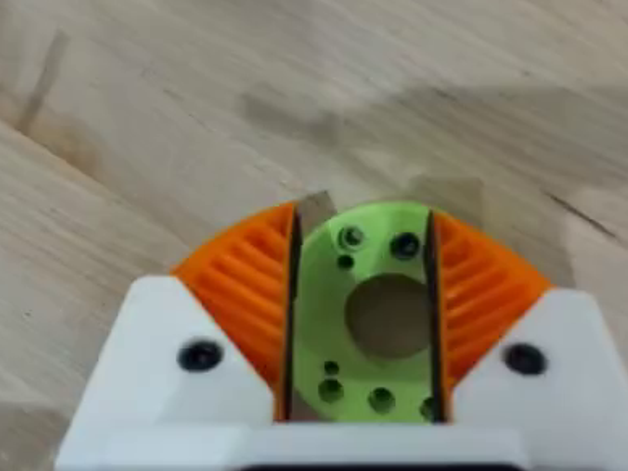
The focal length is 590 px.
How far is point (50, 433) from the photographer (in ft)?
0.861

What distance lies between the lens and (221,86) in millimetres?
240

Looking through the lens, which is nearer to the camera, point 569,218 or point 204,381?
point 204,381

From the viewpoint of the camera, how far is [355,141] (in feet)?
0.762

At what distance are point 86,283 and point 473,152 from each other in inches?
6.61

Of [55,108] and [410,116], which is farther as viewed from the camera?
[55,108]

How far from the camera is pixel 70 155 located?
0.828ft

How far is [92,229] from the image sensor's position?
0.253 meters

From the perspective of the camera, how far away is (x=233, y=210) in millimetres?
242

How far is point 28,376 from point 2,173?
0.087m

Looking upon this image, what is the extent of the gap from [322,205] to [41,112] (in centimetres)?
12.6

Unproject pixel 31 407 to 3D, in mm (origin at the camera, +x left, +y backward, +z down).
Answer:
(119, -263, 73)

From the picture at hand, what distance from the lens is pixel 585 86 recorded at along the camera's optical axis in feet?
0.710

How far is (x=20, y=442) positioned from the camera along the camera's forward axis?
264 mm

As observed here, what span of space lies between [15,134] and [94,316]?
8.4cm

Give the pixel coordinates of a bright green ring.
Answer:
(373, 310)

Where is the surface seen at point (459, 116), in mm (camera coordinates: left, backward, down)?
(-57, -225, -46)

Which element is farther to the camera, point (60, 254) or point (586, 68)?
point (60, 254)
